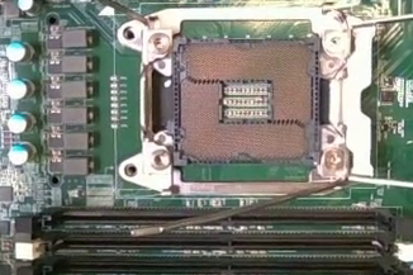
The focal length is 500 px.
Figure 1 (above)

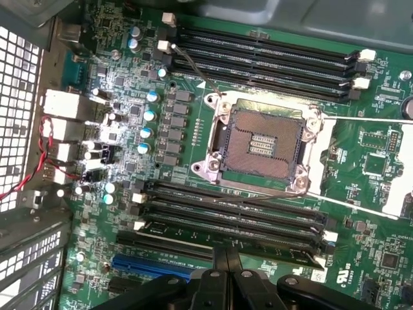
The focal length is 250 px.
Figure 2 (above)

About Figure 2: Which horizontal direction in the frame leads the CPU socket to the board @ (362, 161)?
right
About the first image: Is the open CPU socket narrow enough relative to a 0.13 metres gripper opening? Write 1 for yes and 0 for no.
1
